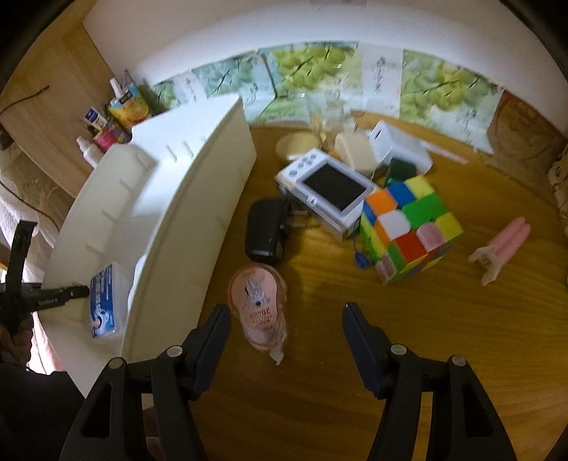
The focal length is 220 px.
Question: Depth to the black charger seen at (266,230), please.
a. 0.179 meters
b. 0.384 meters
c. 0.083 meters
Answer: a

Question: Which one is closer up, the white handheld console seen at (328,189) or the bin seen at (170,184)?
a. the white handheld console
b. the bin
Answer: a

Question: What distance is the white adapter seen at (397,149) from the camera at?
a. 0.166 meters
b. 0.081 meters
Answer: a

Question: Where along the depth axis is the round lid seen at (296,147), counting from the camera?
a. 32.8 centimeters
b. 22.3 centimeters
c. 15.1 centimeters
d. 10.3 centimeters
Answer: b

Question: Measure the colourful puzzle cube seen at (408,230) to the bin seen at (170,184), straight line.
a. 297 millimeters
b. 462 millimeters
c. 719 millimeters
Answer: a

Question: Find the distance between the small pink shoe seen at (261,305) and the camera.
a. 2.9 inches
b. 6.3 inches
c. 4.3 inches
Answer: b

